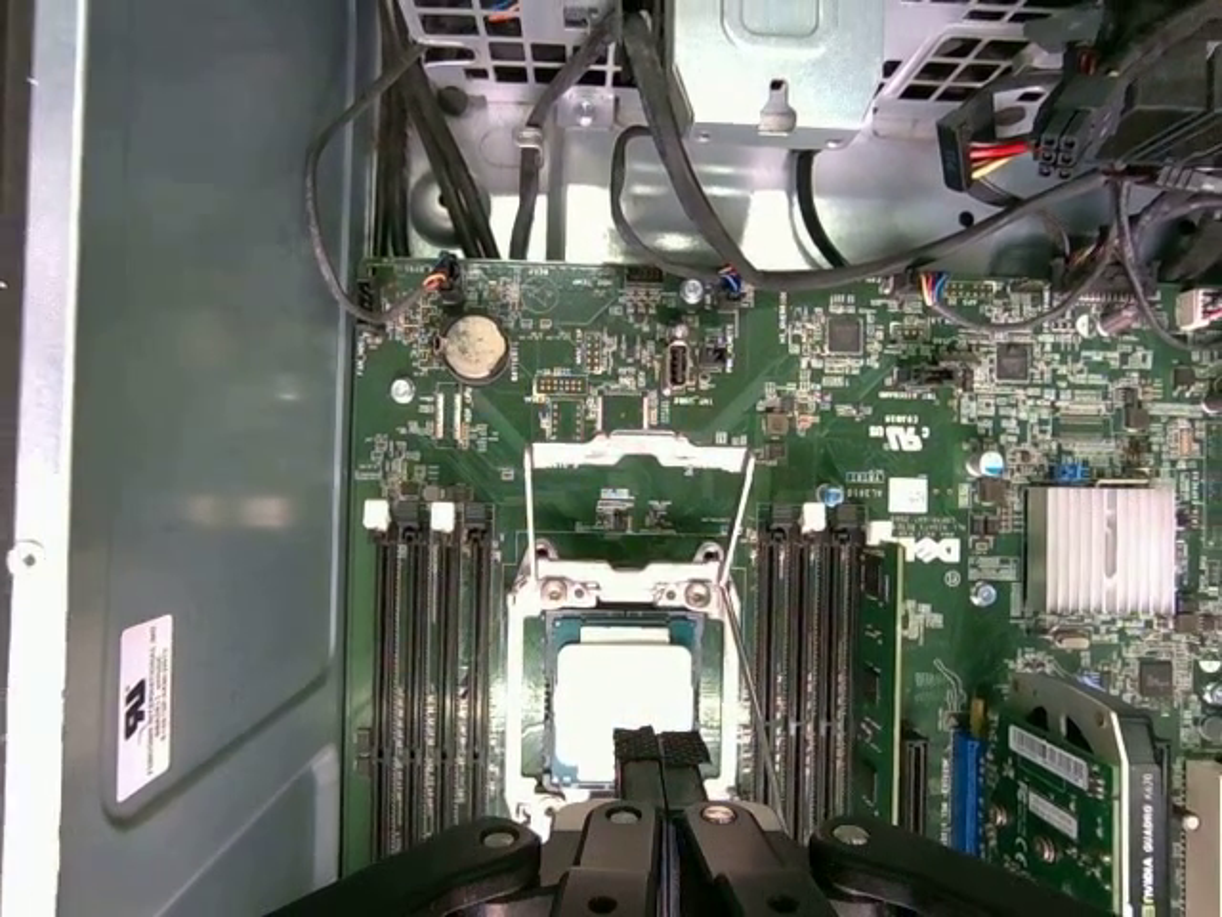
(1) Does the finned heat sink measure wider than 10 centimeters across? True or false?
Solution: false
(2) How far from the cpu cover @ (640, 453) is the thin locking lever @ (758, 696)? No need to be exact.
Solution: approx. 9 centimeters
